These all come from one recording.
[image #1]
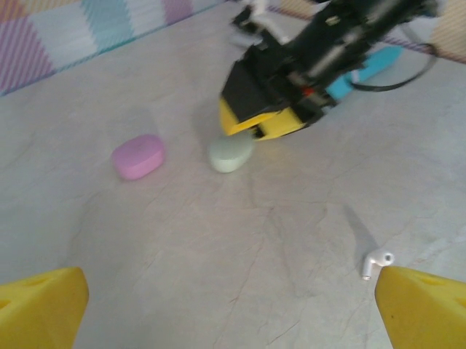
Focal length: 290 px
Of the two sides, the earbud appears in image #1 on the right.
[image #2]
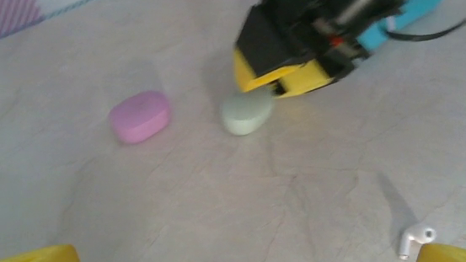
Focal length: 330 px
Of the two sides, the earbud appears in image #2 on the right.
